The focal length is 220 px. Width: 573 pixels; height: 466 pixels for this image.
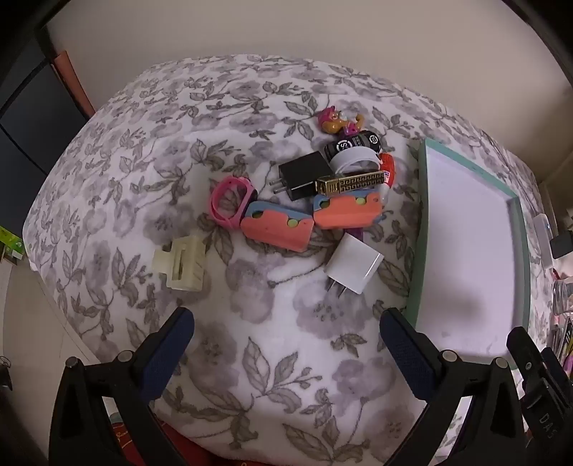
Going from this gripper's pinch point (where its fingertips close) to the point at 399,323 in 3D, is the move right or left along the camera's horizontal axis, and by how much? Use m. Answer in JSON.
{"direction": "right", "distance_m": 0.053}

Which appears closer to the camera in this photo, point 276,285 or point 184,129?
point 276,285

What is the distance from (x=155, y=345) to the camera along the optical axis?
0.232 feet

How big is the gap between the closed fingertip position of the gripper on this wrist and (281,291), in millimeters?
82

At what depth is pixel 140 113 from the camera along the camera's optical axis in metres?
0.341

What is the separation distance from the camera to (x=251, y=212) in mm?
223

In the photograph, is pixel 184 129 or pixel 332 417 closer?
pixel 332 417

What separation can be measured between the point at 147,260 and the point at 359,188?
255 mm

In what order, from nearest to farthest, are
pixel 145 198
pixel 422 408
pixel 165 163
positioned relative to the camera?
pixel 422 408
pixel 145 198
pixel 165 163

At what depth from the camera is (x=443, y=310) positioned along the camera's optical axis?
19.5cm

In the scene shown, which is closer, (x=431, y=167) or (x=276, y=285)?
(x=276, y=285)

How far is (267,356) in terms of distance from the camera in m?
0.190

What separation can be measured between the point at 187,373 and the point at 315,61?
627mm

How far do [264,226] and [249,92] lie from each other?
0.972 ft

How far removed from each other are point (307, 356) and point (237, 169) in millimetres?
230

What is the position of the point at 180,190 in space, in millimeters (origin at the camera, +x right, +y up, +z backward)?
(-137, 73, -257)

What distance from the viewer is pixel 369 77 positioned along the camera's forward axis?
356mm

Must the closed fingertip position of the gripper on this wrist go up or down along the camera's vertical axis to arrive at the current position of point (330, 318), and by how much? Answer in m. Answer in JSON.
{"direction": "down", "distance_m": 0.035}

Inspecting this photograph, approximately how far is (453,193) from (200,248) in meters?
0.344

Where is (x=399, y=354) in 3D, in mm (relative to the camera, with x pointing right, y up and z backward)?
(53, -51, -84)

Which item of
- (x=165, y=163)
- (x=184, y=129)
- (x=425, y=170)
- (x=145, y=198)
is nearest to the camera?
(x=425, y=170)

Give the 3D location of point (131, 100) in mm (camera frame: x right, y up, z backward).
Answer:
(-407, 386, -376)

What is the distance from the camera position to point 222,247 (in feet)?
0.752

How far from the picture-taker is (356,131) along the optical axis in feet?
0.845

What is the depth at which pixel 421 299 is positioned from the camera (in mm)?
202

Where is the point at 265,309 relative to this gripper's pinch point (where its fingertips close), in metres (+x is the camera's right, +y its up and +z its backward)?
(-0.019, -0.026, -0.076)

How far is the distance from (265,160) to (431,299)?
26.1 cm
